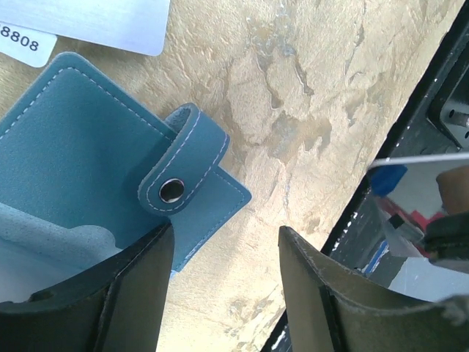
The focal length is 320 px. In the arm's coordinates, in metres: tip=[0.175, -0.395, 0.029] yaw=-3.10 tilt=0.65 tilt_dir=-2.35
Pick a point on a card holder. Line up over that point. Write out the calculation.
Card holder: at (84, 172)
Where the gripper would land: (215, 220)
Offset right in the picture ~ -0.052 m
Offset up in the picture ~ 0.037 m
Picture right, in the arm's axes = (cos(yaw), sin(yaw)) = (cos(-3.10), sin(-3.10)) = (-0.999, -0.042)
Picture up, in the arm's axes = (-sin(yaw), cos(yaw)) = (0.042, -0.999)
Move = offset right * picture right + offset up * picture up = -0.052 * (-0.999, -0.042) + 0.037 * (0.042, -0.999) = (0.054, -0.035) m
New position = tip + move = (0.175, -0.395) + (0.054, -0.035) = (0.229, -0.430) m
Length of the move = sqrt(0.054**2 + (-0.035)**2) = 0.064 m
Already lined up (within 0.02 m)? 0.064 >= 0.02, so no
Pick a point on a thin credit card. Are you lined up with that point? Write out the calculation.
Thin credit card: at (123, 25)
Where the gripper would land: (215, 220)
Offset right in the picture ~ -0.034 m
Offset up in the picture ~ 0.086 m
Picture right, in the arm's axes = (cos(yaw), sin(yaw)) = (cos(-3.10), sin(-3.10)) = (-0.999, -0.042)
Picture up, in the arm's axes = (-sin(yaw), cos(yaw)) = (0.042, -0.999)
Move = offset right * picture right + offset up * picture up = -0.034 * (-0.999, -0.042) + 0.086 * (0.042, -0.999) = (0.038, -0.084) m
New position = tip + move = (0.175, -0.395) + (0.038, -0.084) = (0.213, -0.479) m
Length of the move = sqrt(0.038**2 + (-0.084)**2) = 0.092 m
Lined up (within 0.02 m)? 0.092 >= 0.02, so no
